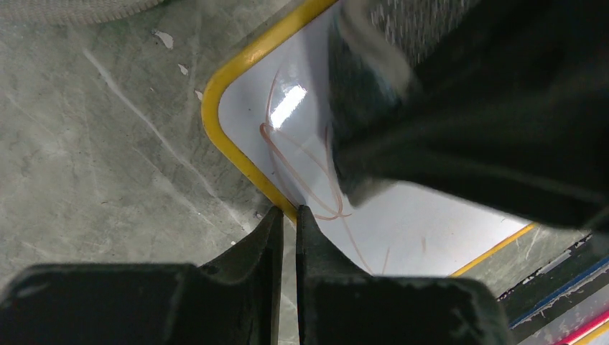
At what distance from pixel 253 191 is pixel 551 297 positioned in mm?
334

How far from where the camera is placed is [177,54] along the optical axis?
0.340ft

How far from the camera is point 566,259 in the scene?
275 millimetres

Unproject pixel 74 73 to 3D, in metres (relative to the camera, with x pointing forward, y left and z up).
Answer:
(0.098, 0.073, 0.032)

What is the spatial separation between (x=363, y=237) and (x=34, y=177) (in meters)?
0.150

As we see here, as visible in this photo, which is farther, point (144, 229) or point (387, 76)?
point (144, 229)

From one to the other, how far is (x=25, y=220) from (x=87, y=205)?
2.2 cm

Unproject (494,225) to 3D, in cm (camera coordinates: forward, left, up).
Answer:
(20.4, -12.7, -3.4)

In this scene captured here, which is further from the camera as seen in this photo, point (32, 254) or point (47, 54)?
point (32, 254)

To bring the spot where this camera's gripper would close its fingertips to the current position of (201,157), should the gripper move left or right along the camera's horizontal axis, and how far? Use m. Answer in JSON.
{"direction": "left", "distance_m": 0.035}

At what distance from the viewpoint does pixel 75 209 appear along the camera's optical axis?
0.122 metres

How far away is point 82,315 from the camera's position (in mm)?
31

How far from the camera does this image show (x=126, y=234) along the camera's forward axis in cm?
13.5

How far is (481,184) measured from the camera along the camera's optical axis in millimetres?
99

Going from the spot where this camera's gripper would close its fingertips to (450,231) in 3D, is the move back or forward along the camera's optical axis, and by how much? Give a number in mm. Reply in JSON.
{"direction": "forward", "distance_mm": 45}

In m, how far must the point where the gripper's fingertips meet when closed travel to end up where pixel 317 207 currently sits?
0.014

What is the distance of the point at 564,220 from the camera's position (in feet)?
0.291

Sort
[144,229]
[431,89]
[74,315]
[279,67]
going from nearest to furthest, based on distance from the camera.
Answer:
[74,315]
[431,89]
[279,67]
[144,229]

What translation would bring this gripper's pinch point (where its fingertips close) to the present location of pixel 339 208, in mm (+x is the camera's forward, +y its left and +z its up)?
(9, -24, 0)

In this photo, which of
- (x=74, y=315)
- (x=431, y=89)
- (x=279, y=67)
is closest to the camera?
(x=74, y=315)

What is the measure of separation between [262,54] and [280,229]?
0.204ft

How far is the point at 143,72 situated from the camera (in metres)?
0.103

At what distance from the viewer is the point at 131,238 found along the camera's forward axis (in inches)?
5.38

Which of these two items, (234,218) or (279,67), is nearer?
(279,67)

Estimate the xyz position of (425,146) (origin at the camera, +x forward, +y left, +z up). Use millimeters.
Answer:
(100, -39, 9)

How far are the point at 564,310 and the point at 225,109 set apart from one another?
1.363 feet
